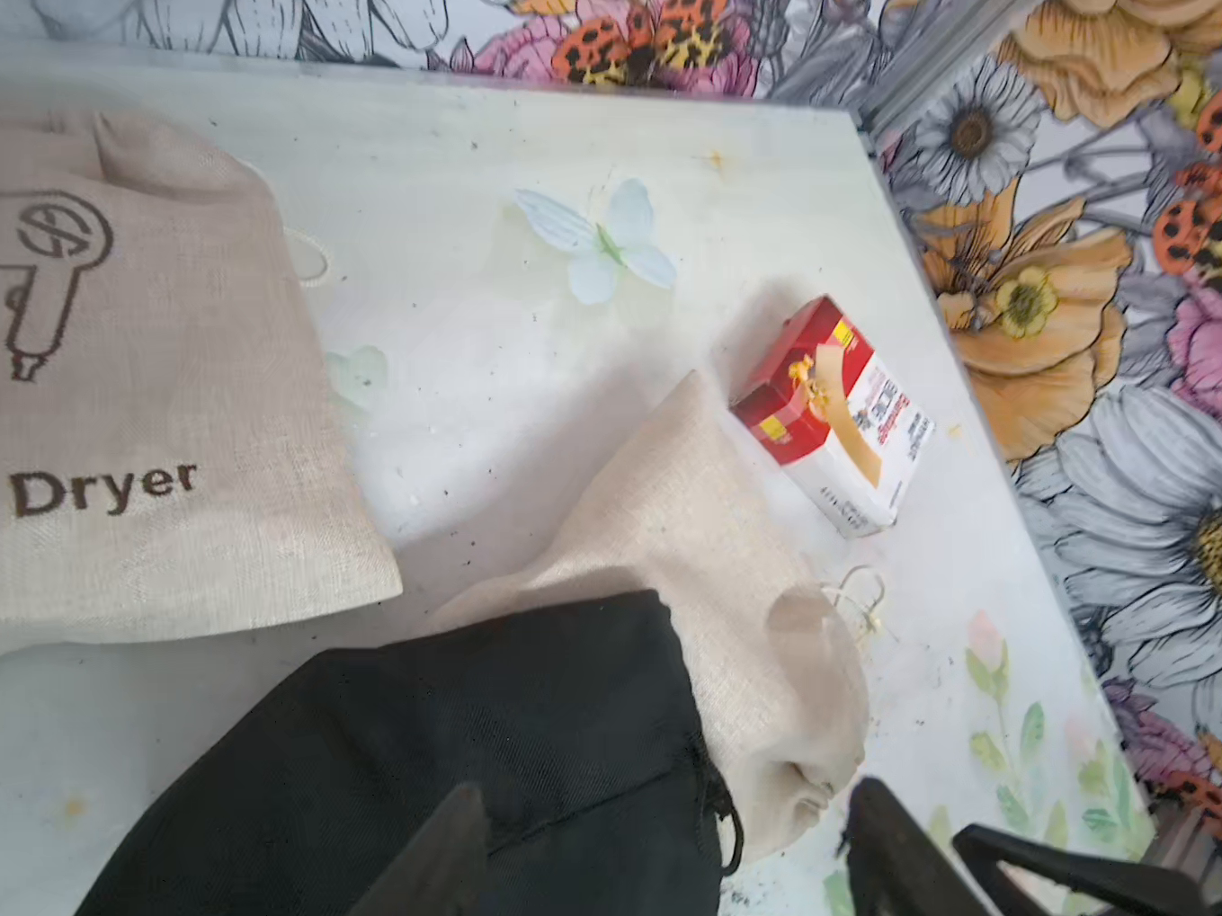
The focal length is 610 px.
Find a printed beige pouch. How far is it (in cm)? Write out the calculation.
Position in the image: (66, 376)
Endpoints: (6, 111), (115, 641)
Size in pixels = √((115 − 6)² + (641 − 111)²) = 541 px
True size ≈ 18.4 cm
Depth = focal length × true size ÷ size in pixels = 610 × 18.4 ÷ 541 = 20.7 cm
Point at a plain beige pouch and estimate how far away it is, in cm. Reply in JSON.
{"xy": [673, 535], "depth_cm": 29.9}
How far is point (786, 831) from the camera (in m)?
0.29
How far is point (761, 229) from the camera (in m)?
0.51
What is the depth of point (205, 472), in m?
0.22
